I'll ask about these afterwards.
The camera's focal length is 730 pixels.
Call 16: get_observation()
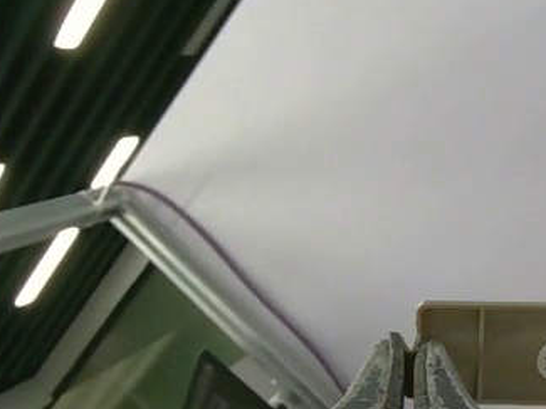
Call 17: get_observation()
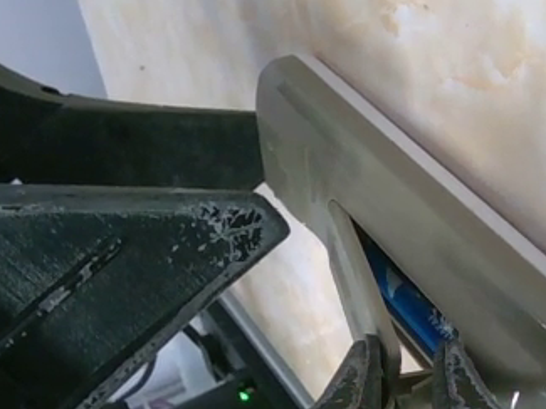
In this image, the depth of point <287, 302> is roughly 33.4 cm.
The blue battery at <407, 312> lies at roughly 15.0 cm from the camera.
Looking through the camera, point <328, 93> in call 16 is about 82.9 cm away.
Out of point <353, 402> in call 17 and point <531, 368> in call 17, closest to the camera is point <353, 402> in call 17.
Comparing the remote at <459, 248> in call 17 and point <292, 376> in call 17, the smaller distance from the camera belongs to the remote at <459, 248> in call 17.
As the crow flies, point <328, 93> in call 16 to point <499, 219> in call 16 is 23.8 cm.
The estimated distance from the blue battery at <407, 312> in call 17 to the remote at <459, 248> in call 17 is 1.9 cm.
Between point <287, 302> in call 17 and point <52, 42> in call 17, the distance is 34.8 cm.
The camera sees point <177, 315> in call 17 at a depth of 17.4 cm.
